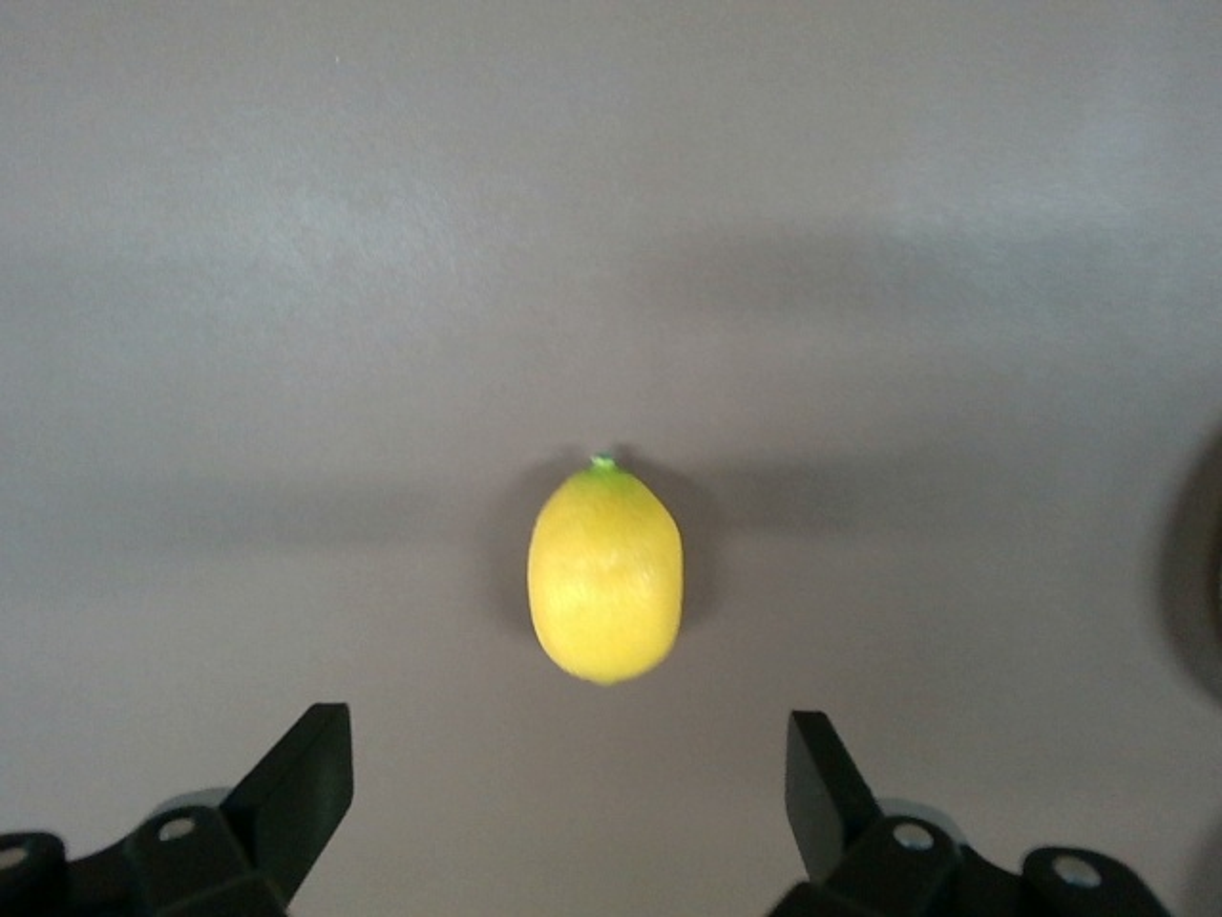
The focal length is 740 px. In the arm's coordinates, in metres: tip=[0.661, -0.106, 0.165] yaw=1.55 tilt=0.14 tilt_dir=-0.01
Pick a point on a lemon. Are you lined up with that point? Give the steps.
Lemon: at (606, 575)
Where the gripper would land: (588, 564)
Error right in the image ≈ 0.007 m
Error up in the image ≈ -0.004 m
Image right, in the arm's axes = (cos(yaw), sin(yaw)) = (cos(1.55), sin(1.55)) = (0.021, 1.000)
Image up, in the arm's axes = (-sin(yaw), cos(yaw)) = (-1.000, 0.021)
Move = error right * image right + error up * image up = 0.007 * (0.021, 1.000) + (-0.004) * (-1.000, 0.021) = (0.004, 0.007) m
New position = tip + move = (0.661, -0.106) + (0.004, 0.007) = (0.665, -0.099) m
Distance to move = sqrt(0.004^2 + 0.007^2) = 0.008 m
Lined up (within 0.02 m)? 0.008 < 0.02, so yes
